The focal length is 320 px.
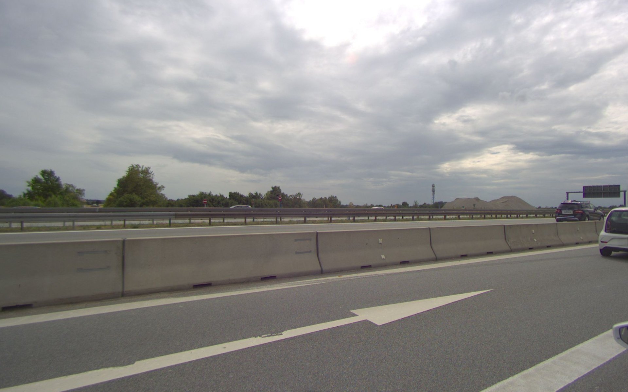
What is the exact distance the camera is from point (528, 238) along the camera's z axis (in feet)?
36.2

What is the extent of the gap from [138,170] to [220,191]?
1676 centimetres

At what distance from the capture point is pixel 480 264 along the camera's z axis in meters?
7.58

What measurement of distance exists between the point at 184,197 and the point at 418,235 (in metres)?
51.8

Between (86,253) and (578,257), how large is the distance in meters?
11.3

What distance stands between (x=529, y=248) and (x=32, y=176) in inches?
3783

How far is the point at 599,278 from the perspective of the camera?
20.7ft

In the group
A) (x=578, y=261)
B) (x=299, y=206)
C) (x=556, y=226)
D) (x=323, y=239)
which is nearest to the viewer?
(x=323, y=239)

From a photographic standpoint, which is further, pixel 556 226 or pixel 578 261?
pixel 556 226

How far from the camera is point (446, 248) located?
876 cm

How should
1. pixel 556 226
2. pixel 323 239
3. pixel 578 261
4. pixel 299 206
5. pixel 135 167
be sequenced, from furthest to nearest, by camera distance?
pixel 135 167, pixel 299 206, pixel 556 226, pixel 578 261, pixel 323 239

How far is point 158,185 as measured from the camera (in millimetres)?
66390

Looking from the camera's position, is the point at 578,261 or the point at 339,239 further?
the point at 578,261

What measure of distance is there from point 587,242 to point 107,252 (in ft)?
37.6

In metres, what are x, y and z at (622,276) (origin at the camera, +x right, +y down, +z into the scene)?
(6.29, 1.55, 6.61)

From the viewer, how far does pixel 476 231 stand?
964 centimetres

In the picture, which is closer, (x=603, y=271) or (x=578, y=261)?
(x=603, y=271)

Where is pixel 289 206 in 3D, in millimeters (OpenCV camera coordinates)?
(-1696, 494, 20100)

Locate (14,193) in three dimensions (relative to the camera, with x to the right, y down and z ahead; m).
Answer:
(-56.41, -0.82, 60.20)

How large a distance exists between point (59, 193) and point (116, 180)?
80.9 feet

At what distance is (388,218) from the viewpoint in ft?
79.3

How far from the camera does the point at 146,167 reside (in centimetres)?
6498

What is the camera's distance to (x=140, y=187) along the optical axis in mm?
62955
